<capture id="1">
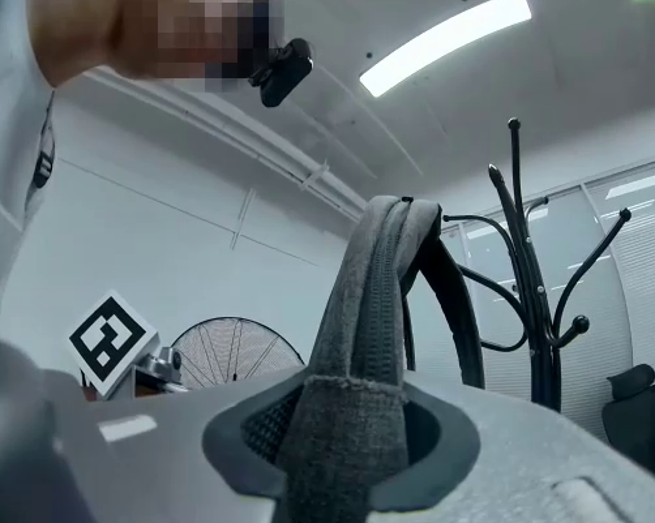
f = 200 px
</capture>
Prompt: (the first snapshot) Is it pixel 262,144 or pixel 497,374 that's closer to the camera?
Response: Pixel 497,374.

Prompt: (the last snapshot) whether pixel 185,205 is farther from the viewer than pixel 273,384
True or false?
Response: True.

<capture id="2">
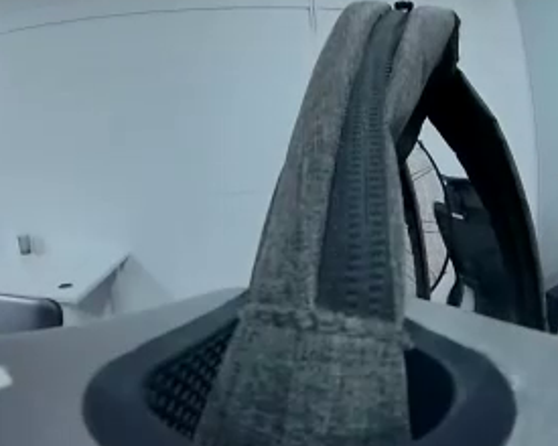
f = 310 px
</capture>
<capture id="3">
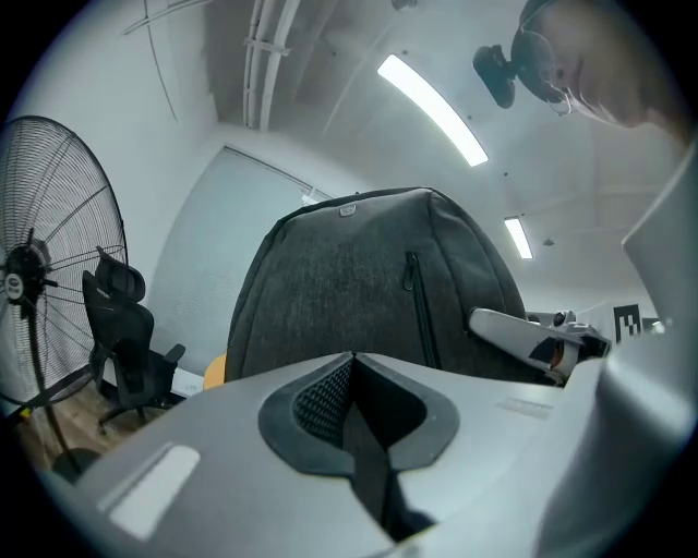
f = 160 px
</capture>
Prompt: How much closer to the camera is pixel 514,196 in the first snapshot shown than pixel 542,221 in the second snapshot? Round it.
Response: 1.3 m.

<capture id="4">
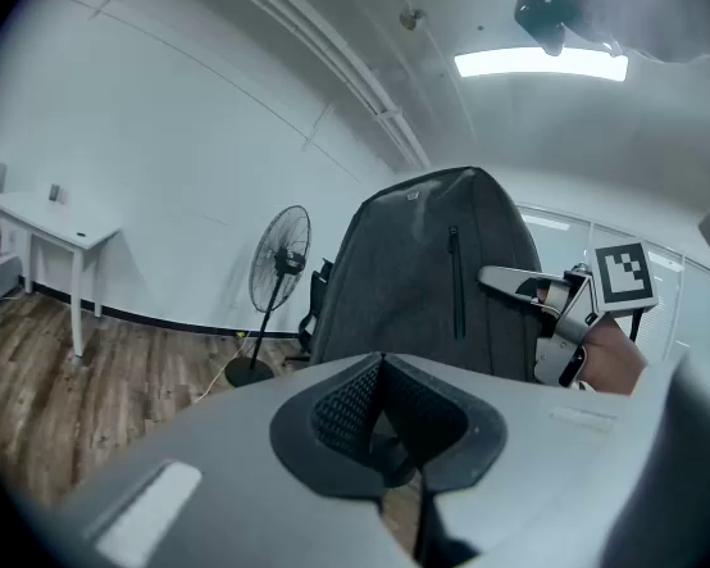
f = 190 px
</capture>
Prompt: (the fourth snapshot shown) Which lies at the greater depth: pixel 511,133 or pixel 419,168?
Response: Pixel 419,168.

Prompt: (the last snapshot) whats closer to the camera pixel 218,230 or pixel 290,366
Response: Pixel 218,230.

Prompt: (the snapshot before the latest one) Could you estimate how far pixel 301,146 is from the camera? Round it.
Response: 1.5 m.

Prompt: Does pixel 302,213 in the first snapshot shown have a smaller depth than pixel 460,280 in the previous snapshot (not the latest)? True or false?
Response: False.

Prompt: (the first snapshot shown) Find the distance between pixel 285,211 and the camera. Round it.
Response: 1.9 m.

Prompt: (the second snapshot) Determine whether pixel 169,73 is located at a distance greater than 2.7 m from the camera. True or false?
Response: False.

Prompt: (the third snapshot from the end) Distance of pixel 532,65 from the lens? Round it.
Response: 1.3 m.

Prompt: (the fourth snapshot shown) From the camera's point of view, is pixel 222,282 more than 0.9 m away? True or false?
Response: True.

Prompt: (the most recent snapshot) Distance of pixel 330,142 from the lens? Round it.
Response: 1.7 m.

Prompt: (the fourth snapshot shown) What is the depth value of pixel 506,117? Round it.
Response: 1.3 m.

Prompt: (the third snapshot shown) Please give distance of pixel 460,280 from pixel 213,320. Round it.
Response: 1.7 m.

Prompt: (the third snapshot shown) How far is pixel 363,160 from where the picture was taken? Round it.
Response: 1.8 m.

